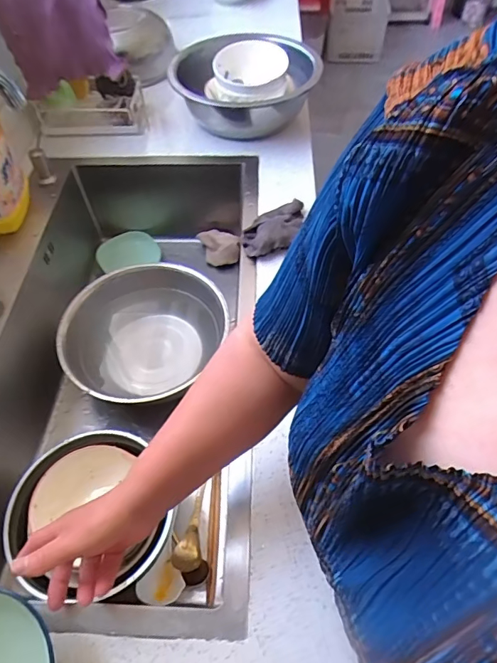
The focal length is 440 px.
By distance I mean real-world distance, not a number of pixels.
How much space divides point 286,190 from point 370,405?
0.77m

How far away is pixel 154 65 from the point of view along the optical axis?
1114mm

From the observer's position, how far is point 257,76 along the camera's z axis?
109.3 cm

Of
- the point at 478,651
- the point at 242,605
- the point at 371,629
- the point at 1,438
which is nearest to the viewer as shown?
the point at 478,651

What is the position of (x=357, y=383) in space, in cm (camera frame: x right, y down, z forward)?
(6.3, 3.0, 25.7)

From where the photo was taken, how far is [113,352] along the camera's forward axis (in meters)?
0.81

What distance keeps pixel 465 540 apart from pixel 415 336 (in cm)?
9.7

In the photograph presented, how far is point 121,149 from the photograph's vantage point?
3.193 feet

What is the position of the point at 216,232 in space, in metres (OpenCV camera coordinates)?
(-0.072, -0.219, 0.995)

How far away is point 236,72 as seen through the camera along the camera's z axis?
3.393ft

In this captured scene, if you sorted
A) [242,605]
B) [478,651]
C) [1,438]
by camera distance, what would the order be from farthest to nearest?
[1,438], [242,605], [478,651]

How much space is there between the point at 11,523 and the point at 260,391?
416 millimetres

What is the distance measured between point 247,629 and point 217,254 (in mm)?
737

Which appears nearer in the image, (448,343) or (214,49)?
(448,343)

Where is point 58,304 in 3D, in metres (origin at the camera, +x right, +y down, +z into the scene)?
(-0.440, -0.062, 1.024)

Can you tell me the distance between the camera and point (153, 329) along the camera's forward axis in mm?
864

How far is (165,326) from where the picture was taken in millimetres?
871

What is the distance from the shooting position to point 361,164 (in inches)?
8.70

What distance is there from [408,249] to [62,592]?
1.487 ft

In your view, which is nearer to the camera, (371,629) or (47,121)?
(371,629)

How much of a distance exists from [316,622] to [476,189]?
16.44 inches

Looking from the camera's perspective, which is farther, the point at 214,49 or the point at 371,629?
the point at 214,49

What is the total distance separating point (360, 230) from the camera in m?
0.23
